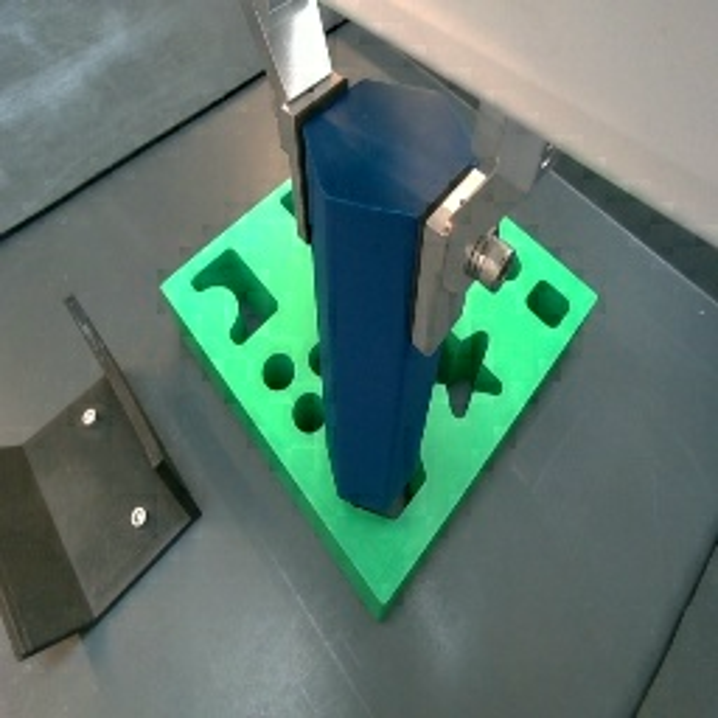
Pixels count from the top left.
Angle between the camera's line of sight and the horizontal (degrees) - 58 degrees
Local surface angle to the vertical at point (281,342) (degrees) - 89 degrees
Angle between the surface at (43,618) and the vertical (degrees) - 41 degrees
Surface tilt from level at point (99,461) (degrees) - 1 degree
